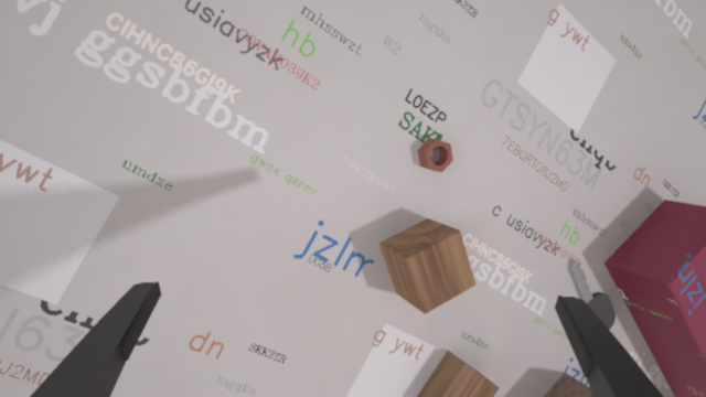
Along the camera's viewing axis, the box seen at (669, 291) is 9.6 inches out.
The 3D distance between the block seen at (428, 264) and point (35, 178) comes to 5.6 inches.
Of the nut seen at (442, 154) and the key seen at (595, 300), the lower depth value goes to the nut.
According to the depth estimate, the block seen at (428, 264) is 7.9 inches from the camera.
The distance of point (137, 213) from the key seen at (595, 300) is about 9.2 inches.
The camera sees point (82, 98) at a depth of 6.6 inches.
